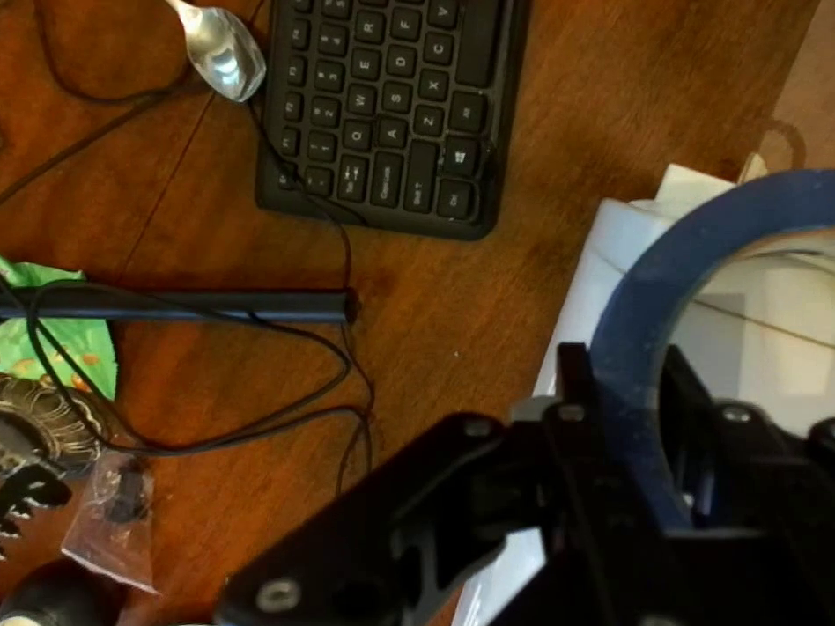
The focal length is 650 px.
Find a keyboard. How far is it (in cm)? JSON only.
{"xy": [392, 76], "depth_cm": 35.0}
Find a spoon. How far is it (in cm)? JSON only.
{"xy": [224, 51], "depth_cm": 34.3}
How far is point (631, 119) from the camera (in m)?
0.360
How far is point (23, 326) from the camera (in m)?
0.390
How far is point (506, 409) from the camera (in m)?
0.403
